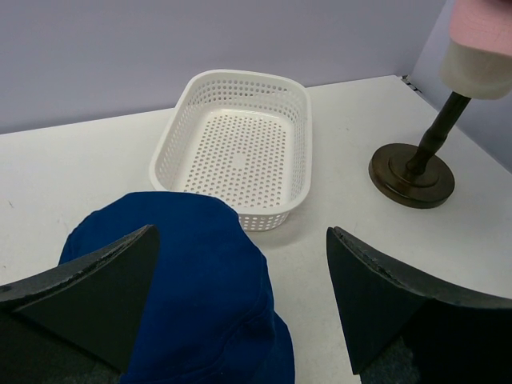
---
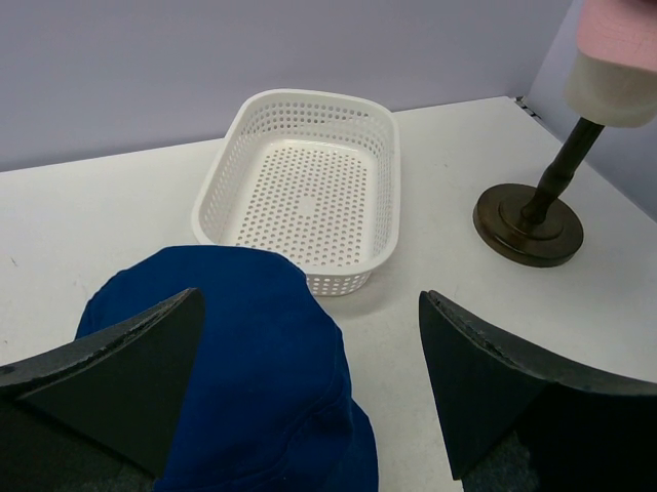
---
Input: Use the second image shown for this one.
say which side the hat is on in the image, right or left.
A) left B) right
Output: B)
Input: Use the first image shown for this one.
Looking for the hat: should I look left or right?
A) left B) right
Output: B)
